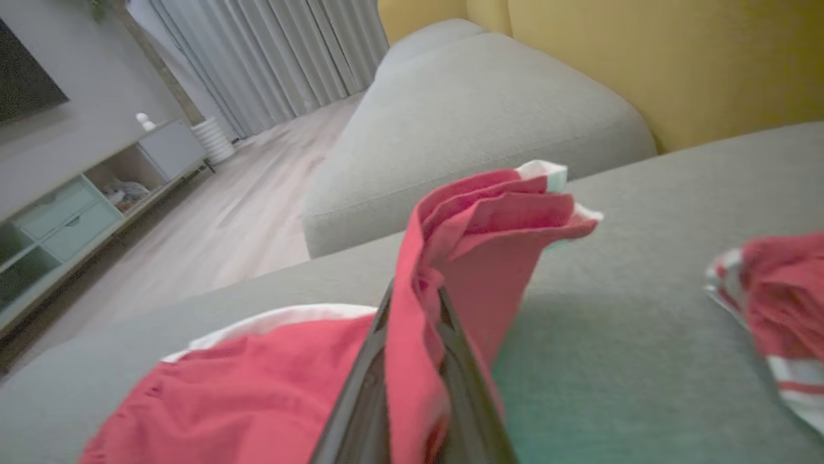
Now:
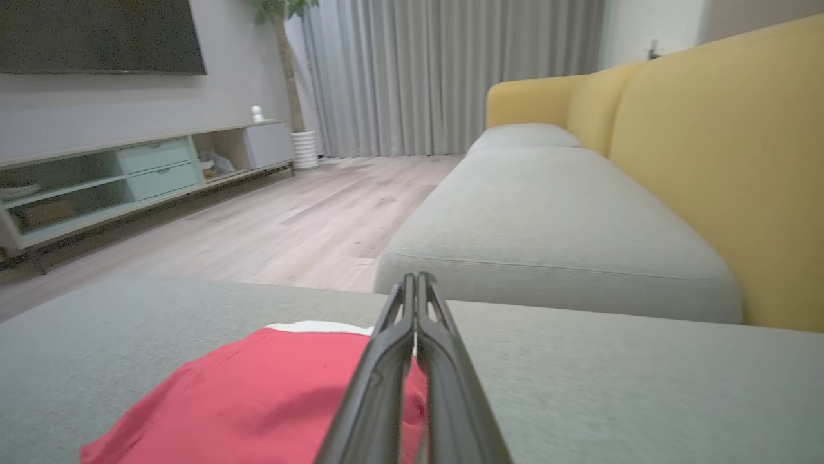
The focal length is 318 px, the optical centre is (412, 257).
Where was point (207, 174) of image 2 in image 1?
[122, 206]
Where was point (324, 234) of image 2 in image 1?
[264, 220]
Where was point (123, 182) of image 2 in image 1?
[38, 249]
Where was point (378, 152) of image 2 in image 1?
[292, 113]
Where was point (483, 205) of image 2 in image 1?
[385, 132]
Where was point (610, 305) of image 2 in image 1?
hidden
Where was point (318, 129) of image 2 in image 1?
[219, 113]
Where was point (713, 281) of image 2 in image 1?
[618, 125]
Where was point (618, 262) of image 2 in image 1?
[524, 141]
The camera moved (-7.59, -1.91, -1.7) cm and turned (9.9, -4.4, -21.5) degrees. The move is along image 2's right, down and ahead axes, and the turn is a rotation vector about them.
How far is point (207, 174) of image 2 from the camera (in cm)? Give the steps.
Same point in image 1: (122, 206)
Lens distortion: too large to triangulate
Depth ~ 221.6 cm
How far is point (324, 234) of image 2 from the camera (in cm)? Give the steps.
Same point in image 1: (264, 220)
Lens distortion: small
Corrected for the turn = (264, 220) rotated by (-9.9, 4.4, 21.5) degrees = (307, 229)
Shift in x = 307 - 324 = -17 px
Pixels from centre = 307 - 412 = -105 px
Depth = (focal length * move right - pixels from centre * move ahead) / shift = (318 * (-7.59) - (-105) * (-1.7)) / (-17) = (-2413.62 - 178.5) / (-17) = -2592.12 / (-17) = 152.5 cm
